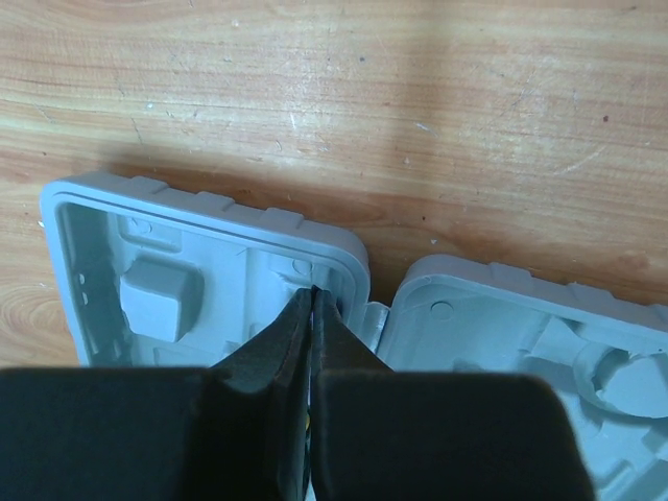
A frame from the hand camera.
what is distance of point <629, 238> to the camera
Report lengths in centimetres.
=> About 12.9 cm from the camera.
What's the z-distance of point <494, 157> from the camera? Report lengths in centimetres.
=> Around 12.5 cm.
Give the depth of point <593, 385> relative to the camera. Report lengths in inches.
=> Close to 5.7 in.
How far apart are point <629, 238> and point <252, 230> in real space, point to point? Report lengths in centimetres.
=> About 12.2 cm apart.
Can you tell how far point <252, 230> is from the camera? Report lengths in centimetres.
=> Around 13.4 cm.
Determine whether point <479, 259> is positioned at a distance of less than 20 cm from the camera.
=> yes
